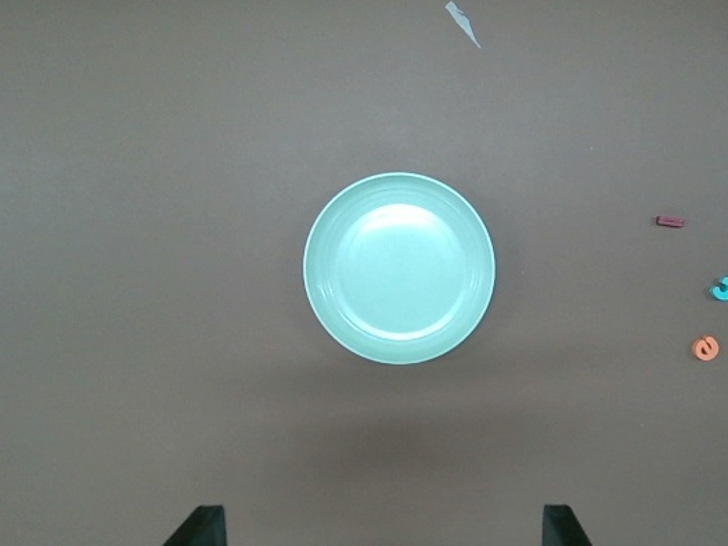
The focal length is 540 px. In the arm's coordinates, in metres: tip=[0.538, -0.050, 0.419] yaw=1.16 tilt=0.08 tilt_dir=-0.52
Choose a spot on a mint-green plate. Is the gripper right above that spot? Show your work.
Mint-green plate: pixel (397, 251)
Going straight down, the gripper lands at: (413, 307)
Gap right in the image ≈ -0.015 m
Gap up in the image ≈ 0.059 m
Image right, in the arm's axes = (cos(yaw), sin(yaw)) = (cos(1.16), sin(1.16)) = (0.399, 0.917)
Image up, in the arm's axes = (-sin(yaw), cos(yaw)) = (-0.917, 0.399)
Move = gap right · image right + gap up · image up = -0.015 · (0.399, 0.917) + 0.059 · (-0.917, 0.399) = (-0.060, 0.010) m
Goal = tip + move = (0.538, -0.050) + (-0.060, 0.010) = (0.478, -0.040) m
Distance to move = √((-0.060)² + 0.010²) = 0.061 m
Lined up (within 0.02 m)? 0.061 ≥ 0.02, so no
